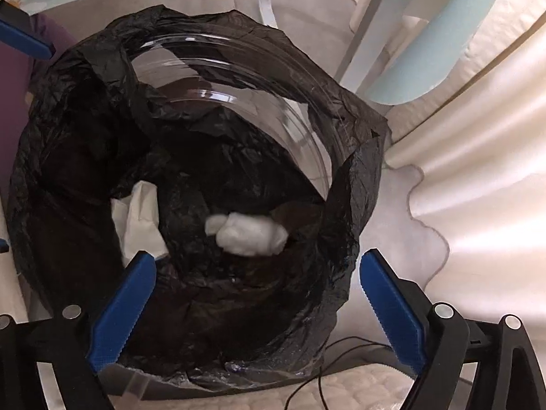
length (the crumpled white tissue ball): 3.6 in
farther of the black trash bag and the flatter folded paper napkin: The flatter folded paper napkin
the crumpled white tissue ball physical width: 1.8 in
